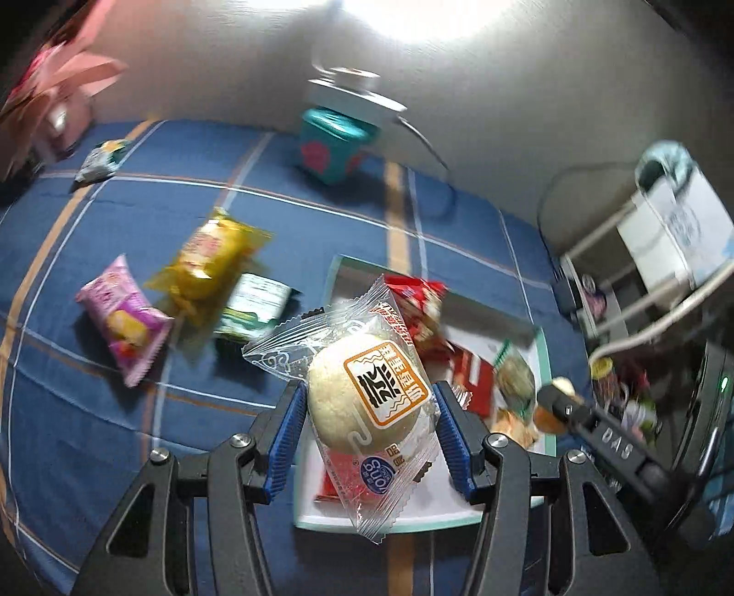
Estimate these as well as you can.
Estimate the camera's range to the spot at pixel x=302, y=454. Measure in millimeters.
195 mm
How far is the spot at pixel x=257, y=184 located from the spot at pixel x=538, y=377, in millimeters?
433 mm
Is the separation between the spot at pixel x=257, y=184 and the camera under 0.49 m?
yep
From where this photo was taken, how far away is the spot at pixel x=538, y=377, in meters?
0.32 m
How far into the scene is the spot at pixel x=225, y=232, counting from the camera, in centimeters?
21 cm
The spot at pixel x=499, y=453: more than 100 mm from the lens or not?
nope
